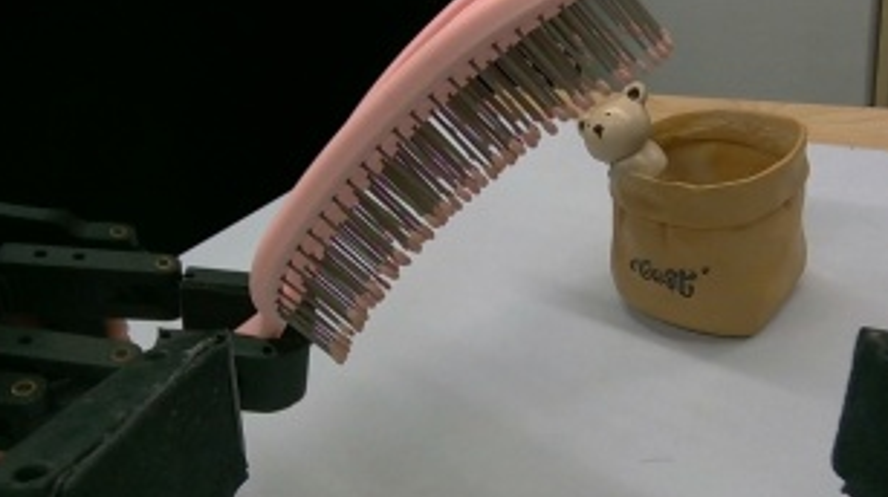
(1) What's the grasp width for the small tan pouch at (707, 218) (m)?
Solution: Approx. 0.073 m.
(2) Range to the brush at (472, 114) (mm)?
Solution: Approx. 129 mm.
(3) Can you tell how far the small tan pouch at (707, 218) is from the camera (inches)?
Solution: Approx. 9.3 in.
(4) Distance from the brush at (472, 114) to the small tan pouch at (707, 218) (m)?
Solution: Approx. 0.139 m.
